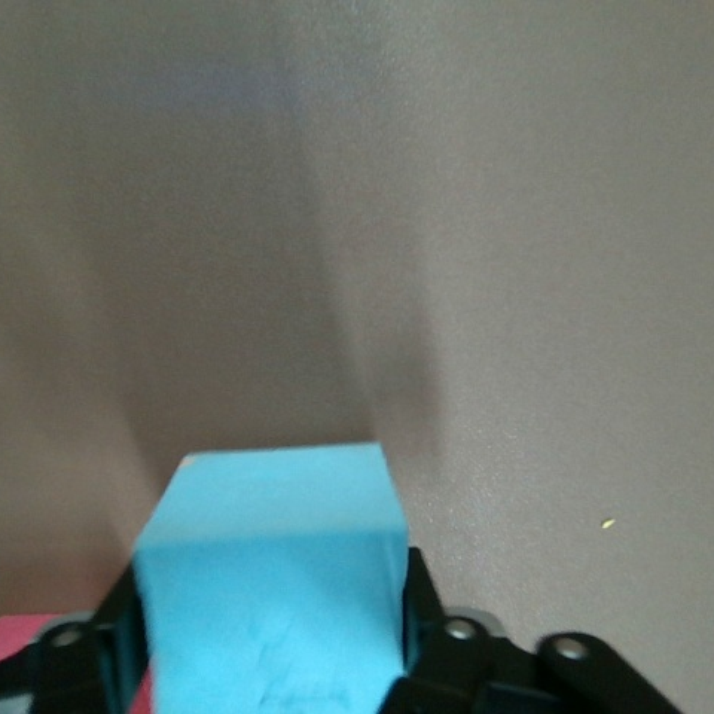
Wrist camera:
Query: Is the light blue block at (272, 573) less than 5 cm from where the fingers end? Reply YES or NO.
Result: YES
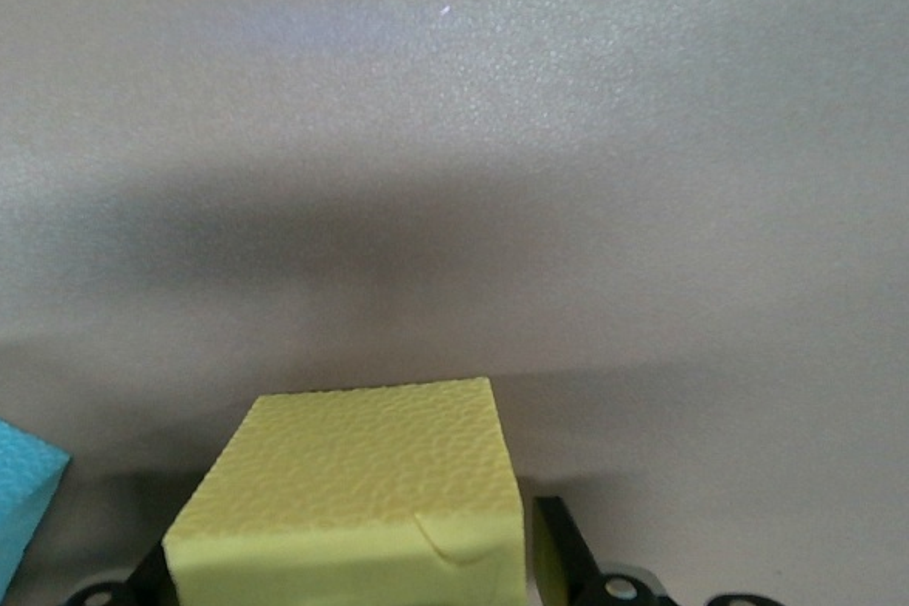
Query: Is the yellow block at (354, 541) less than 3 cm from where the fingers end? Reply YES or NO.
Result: NO
